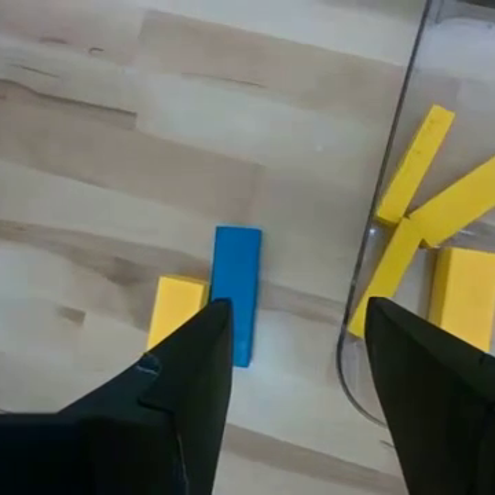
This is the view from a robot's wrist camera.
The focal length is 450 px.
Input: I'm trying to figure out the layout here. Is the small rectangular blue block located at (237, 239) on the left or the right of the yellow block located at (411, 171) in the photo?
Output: left
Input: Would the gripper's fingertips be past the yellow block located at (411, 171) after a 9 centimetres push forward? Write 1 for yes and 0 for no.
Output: 0
